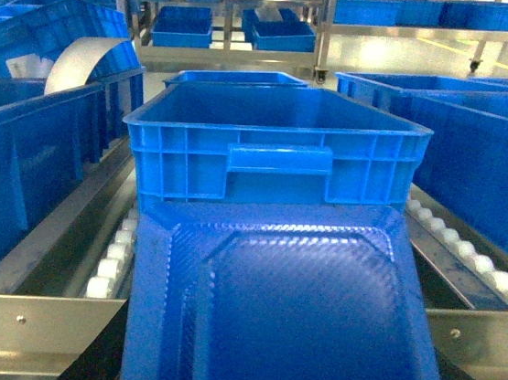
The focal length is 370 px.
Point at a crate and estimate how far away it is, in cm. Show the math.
Location: (221, 142)
Edge pixels: (132, 147), (426, 147)
Size in the image = 426 − 132 = 294 px
True size ≈ 30.2 cm
Distance from the camera = focal length × true size ÷ size in the image = 370 × 30.2 ÷ 294 = 38.0 cm
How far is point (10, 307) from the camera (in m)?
0.34
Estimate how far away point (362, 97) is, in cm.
96.3
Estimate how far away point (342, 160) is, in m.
0.38
